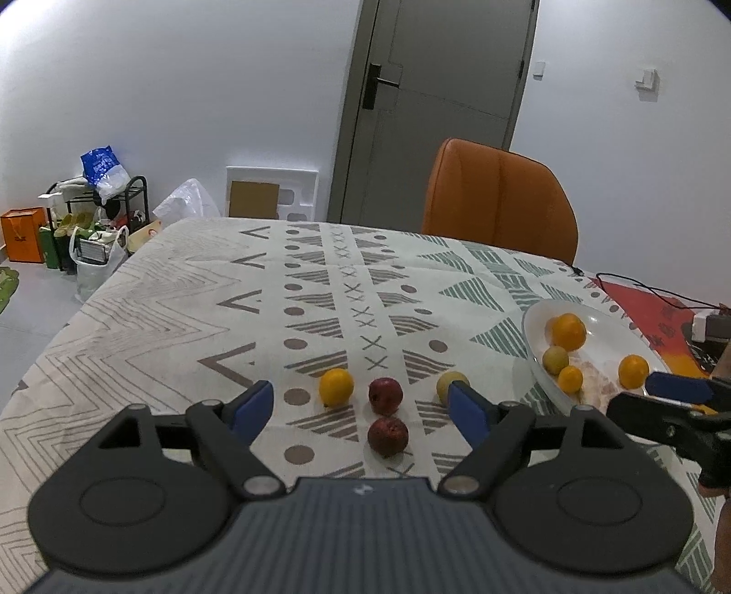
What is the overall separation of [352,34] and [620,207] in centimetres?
134.0

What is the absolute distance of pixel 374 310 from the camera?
32.3cm

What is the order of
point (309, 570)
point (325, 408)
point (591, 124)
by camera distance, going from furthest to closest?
point (591, 124), point (325, 408), point (309, 570)

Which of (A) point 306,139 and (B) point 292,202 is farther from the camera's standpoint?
(B) point 292,202

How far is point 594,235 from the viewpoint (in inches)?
40.54

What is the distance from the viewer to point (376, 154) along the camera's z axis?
1.546m

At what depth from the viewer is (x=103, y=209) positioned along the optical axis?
1.338 m

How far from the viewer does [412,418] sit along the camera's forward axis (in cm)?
23.1

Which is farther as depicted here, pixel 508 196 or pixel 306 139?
pixel 306 139

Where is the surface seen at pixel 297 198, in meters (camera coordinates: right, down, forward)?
(-0.324, -0.529, 1.609)

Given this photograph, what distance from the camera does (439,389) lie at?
244mm

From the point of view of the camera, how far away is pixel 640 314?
472 mm

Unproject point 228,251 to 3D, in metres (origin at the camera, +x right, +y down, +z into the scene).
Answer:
(-0.162, -0.064, 0.384)

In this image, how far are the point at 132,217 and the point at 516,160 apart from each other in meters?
1.746

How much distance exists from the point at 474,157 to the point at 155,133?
60.48 inches

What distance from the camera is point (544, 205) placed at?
0.782 m

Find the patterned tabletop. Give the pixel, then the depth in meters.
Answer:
(183, 293), 0.303 meters

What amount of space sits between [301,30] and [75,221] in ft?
5.056
